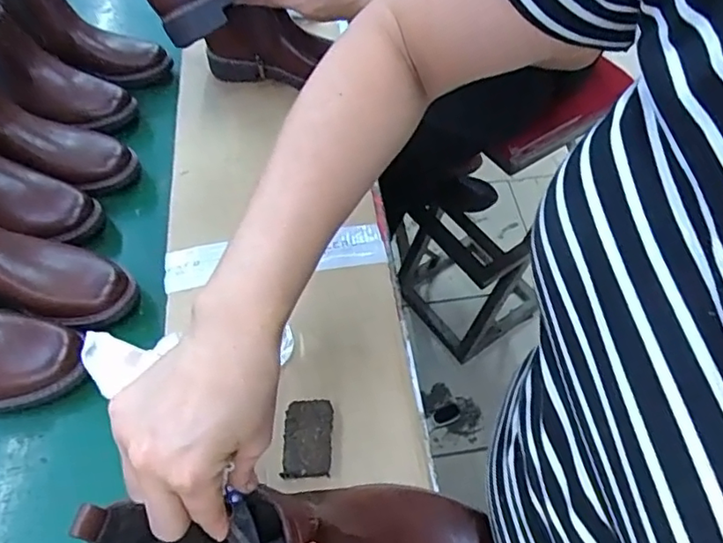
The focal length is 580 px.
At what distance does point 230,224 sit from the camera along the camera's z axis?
2.605ft

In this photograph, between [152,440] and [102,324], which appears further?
[102,324]

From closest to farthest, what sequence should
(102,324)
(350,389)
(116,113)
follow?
1. (350,389)
2. (102,324)
3. (116,113)

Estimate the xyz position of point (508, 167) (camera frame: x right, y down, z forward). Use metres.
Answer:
(0.225, -0.159, 0.875)

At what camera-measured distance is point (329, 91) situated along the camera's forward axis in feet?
1.138

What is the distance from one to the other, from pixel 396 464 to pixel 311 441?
8.2cm

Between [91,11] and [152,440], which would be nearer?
[152,440]

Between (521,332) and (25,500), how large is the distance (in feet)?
3.744

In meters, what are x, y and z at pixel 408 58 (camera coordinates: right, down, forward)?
(0.029, -0.129, 0.353)

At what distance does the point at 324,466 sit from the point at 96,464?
23.0cm

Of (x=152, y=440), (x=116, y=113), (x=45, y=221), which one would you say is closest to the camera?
(x=152, y=440)

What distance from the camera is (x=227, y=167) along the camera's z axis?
777mm

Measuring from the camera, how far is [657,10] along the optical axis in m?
0.241

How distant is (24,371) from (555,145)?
30.33 inches

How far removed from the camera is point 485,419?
4.373 ft

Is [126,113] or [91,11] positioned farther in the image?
[91,11]

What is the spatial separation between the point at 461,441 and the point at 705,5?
1.195m

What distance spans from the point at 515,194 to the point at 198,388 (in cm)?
141.2

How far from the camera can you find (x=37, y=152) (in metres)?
0.743

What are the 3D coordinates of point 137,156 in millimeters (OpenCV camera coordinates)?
(-295, -152, 795)

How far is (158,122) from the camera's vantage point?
0.849 m

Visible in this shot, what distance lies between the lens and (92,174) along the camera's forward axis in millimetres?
759

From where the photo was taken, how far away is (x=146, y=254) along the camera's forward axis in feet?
2.595
